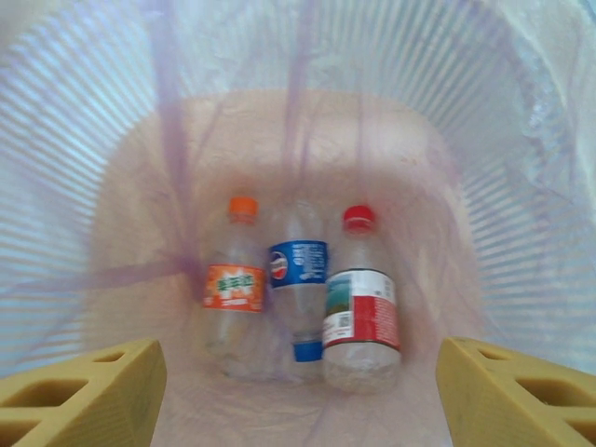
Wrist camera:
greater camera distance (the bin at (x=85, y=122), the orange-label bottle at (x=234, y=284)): the orange-label bottle
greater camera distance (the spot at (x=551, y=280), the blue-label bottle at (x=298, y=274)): the blue-label bottle at (x=298, y=274)
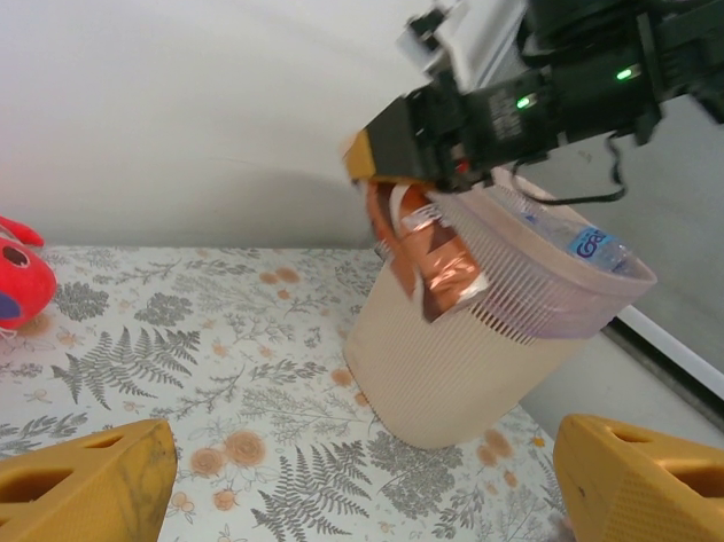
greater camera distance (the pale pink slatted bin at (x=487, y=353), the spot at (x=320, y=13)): the spot at (x=320, y=13)
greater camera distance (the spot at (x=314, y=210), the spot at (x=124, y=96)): the spot at (x=314, y=210)
